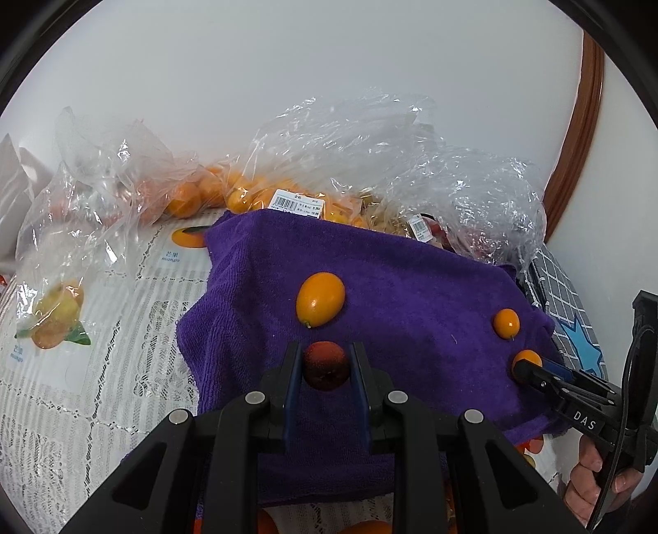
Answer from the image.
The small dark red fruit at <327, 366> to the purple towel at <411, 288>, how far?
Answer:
About 16.9cm.
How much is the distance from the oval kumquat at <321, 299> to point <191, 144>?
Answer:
Looks like 29.6cm.
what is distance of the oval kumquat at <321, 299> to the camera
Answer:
16.8cm from the camera.
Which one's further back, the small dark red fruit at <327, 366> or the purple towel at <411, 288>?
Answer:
The farther one is the purple towel.
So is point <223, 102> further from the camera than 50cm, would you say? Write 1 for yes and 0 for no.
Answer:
0
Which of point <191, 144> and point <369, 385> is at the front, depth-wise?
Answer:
Point <369, 385>, by the look of it.
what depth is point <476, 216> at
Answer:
The camera is 32.2cm from point <476, 216>.
